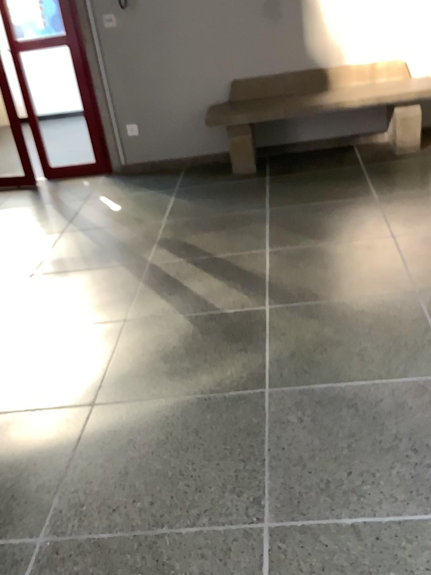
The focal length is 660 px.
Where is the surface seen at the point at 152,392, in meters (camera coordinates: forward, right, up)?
(2.58, -0.25, -0.41)

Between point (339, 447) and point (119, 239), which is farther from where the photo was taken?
point (119, 239)

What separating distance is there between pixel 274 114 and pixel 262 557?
3.64m

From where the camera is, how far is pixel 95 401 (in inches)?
102

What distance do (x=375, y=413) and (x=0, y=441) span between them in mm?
1379

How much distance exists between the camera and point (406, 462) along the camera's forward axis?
2.02 meters

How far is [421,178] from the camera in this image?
437cm

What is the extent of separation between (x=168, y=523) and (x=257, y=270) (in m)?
1.77

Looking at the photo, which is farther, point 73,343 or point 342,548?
point 73,343

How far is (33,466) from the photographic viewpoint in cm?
228

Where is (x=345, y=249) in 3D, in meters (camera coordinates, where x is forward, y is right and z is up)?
(3.54, 0.70, 0.21)

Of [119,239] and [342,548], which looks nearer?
[342,548]

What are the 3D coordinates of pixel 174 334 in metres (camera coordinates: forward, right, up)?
(2.97, -0.19, -0.21)

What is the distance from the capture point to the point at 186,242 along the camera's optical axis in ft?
13.0

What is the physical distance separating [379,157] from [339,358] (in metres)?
2.71

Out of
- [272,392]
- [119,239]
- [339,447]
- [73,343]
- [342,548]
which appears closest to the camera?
[342,548]

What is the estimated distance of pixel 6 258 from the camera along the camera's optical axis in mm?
4158

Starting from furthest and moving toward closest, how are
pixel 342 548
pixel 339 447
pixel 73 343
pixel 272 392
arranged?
pixel 73 343 → pixel 272 392 → pixel 339 447 → pixel 342 548

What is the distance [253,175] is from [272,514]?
11.2 feet

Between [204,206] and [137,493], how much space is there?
2745 mm

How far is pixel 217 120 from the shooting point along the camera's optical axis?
4953 mm

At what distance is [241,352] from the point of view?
2.75 m

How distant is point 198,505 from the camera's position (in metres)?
1.99
